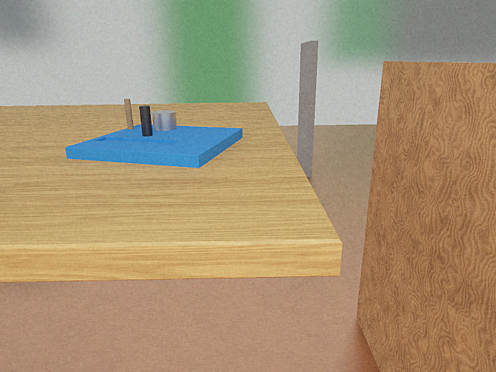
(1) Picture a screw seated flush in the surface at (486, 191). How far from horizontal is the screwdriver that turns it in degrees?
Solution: 0
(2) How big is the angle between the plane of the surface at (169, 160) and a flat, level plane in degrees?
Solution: 90
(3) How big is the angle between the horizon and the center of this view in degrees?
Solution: 20
